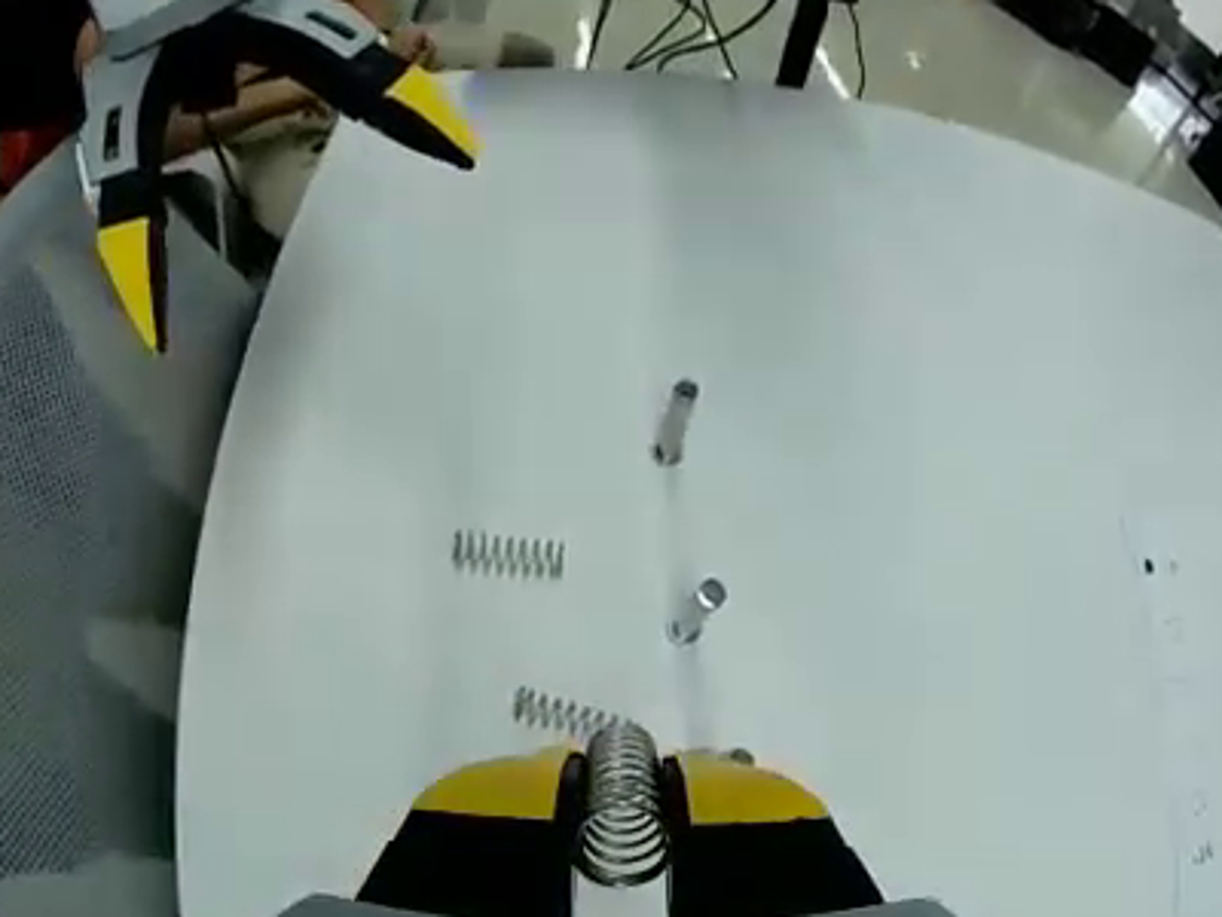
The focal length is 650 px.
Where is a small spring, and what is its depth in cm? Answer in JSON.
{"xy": [505, 554], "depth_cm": 30.3}
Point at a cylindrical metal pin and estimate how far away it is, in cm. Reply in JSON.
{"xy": [667, 447], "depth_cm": 32.2}
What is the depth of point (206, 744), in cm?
24.6
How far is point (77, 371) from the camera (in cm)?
25.1
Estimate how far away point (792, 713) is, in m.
0.279
